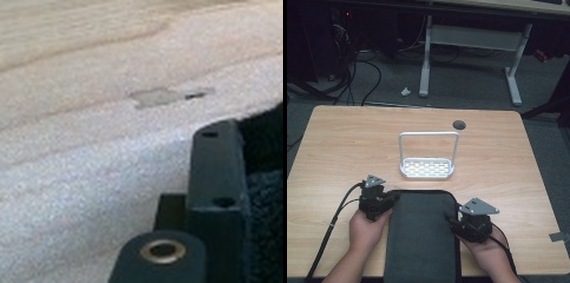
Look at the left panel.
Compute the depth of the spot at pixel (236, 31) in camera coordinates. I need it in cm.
about 13.7 centimetres

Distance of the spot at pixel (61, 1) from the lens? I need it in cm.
about 13.1 centimetres

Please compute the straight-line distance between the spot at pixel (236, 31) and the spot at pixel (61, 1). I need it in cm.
about 4.4 centimetres

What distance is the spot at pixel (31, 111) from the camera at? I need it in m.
about 0.114 metres

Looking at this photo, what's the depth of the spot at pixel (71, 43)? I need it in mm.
about 125 millimetres

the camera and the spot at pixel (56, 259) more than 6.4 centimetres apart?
yep

